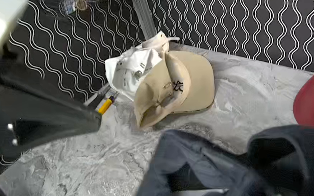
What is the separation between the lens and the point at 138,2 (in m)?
1.020

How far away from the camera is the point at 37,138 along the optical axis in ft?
0.731

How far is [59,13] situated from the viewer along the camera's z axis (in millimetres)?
821

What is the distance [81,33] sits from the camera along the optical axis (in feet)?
2.936

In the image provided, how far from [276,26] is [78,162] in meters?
0.672

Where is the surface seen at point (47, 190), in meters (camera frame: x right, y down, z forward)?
(-0.261, 0.212, 0.672)

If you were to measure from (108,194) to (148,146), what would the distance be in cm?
13.9

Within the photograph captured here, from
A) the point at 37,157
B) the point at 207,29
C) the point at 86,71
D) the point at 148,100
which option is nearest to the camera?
the point at 148,100

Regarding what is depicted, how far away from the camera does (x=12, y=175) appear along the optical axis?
750mm

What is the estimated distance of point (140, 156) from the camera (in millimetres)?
652

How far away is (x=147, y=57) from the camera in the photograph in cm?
82.2

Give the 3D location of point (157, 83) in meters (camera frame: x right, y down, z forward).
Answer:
(0.006, -0.042, 0.735)

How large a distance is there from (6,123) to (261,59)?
76.0cm

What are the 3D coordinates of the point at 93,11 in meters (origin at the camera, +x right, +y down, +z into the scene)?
(-0.219, -0.291, 0.903)

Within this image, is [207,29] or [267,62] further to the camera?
[207,29]

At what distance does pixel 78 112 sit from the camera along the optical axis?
0.225 meters

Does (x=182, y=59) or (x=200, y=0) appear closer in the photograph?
(x=182, y=59)

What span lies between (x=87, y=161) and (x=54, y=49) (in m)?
0.363

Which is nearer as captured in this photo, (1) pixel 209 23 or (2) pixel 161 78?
(2) pixel 161 78

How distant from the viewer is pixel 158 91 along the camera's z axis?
73.2 cm

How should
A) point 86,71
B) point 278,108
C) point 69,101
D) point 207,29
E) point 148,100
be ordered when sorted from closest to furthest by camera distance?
1. point 69,101
2. point 278,108
3. point 148,100
4. point 207,29
5. point 86,71

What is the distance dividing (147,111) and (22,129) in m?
0.483

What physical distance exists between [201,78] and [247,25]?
0.237m
